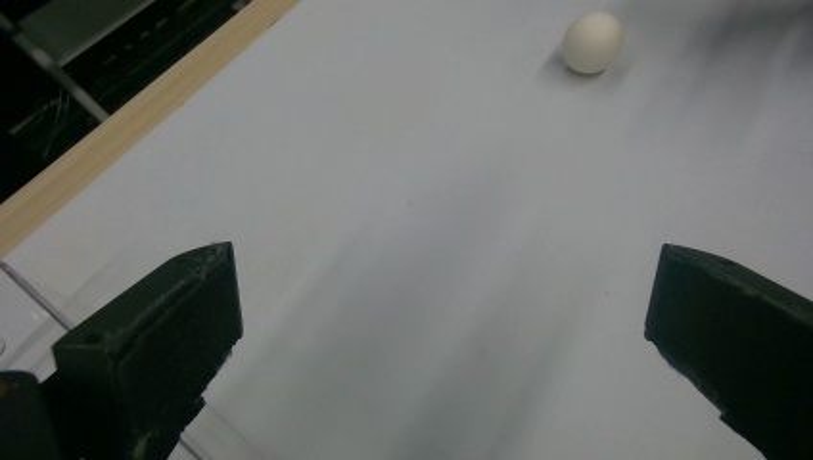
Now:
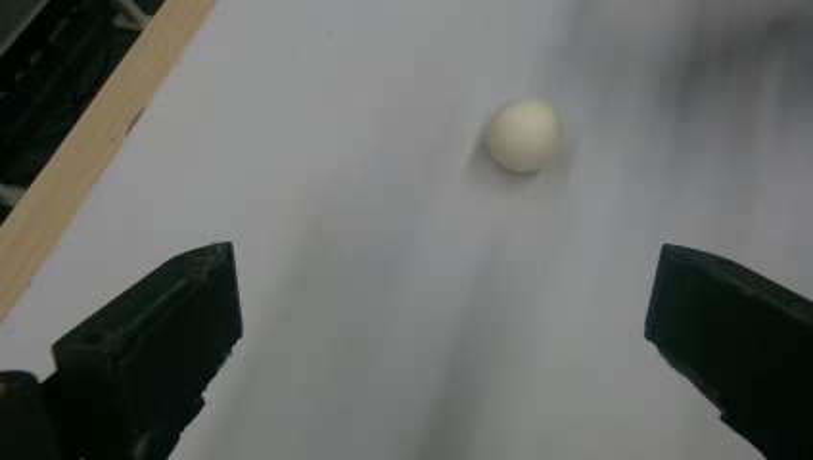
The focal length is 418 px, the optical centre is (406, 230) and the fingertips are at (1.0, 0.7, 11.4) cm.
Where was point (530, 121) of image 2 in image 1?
[597, 29]
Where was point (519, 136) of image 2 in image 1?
[587, 42]
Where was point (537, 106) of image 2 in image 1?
[605, 17]
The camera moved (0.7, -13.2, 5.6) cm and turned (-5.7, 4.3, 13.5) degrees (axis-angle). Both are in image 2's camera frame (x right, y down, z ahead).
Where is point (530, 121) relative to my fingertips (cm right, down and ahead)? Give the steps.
Match in image 1: (597, 29)
Lens distortion: small
With the camera's turn undone = (597, 29) rotated by (5.7, -4.3, -13.5) degrees = (513, -56)
Disparity in y = -56 - 121 = -177 px
Pixels from centre = -56 - 230 = -286 px
Depth = (focal length · move down - pixels from centre · move ahead) / disparity = (418 · (-13.2) - (-286) · 5.6) / (-177) = (-5517.6 - (-1601.6)) / (-177) = -3916 / (-177) = 22.1 cm
Right of the camera = (x - centre x) · depth / focal length = (530 - 406) · 22.1 / 418 = 6.6 cm
Down from the camera = (y - centre y) · depth / focal length = (121 - 230) · 22.1 / 418 = -5.8 cm
Offset = (right, down, depth) - fingertips = (6.6, -5.8, 22.1) - (1.0, 0.7, 11.4) = (5.6, -6.5, 10.7) cm
If I closed now, would that point be between the fingertips? no
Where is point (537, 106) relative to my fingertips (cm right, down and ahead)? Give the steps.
Match in image 1: (605, 17)
Lens distortion: small
With the camera's turn undone = (605, 17) rotated by (5.7, -4.3, -13.5) degrees = (518, -70)
Disparity in y = -70 - 106 = -176 px
Pixels from centre = -70 - 230 = -300 px
Depth = (focal length · move down - pixels from centre · move ahead) / disparity = (418 · (-13.2) - (-300) · 5.6) / (-176) = (-5517.6 - (-1680)) / (-176) = -3837.6 / (-176) = 21.8 cm
Right of the camera = (x - centre x) · depth / focal length = (537 - 406) · 21.8 / 418 = 6.8 cm
Down from the camera = (y - centre y) · depth / focal length = (106 - 230) · 21.8 / 418 = -6.5 cm
Offset = (right, down, depth) - fingertips = (6.8, -6.5, 21.8) - (1.0, 0.7, 11.4) = (5.8, -7.2, 10.4) cm
If I closed now, would that point be between the fingertips? no
